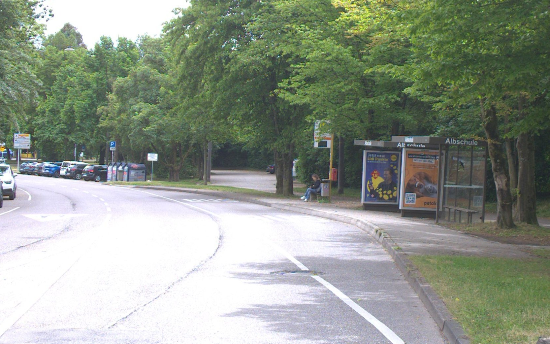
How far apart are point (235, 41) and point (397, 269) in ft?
124

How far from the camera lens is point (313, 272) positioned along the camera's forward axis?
1704 cm

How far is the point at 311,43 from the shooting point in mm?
43768

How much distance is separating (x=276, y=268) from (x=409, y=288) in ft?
11.3

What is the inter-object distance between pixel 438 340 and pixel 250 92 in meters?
44.4

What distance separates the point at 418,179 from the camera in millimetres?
34689

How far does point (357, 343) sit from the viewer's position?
9.74 meters

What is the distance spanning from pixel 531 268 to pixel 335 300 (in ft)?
18.7

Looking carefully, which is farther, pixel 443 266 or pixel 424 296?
pixel 443 266

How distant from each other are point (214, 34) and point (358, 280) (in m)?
40.2

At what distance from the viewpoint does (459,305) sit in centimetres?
1174

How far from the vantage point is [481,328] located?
9734mm

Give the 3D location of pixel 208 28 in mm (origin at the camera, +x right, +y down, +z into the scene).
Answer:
(-3124, -6638, 52619)

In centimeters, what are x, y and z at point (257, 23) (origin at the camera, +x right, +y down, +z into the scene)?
(-81, -685, 5264)

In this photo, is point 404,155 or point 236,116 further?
point 236,116

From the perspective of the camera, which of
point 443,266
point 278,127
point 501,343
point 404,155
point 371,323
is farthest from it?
point 278,127

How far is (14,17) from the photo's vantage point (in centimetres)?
4206

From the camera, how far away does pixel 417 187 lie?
114 feet

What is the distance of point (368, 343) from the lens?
9871 mm

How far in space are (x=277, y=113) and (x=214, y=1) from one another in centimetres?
603

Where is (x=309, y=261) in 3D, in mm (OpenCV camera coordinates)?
(578, 1481, 18885)

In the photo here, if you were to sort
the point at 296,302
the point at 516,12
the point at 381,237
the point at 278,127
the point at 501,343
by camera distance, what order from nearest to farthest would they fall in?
the point at 501,343
the point at 296,302
the point at 516,12
the point at 381,237
the point at 278,127

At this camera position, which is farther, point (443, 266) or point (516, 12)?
point (516, 12)
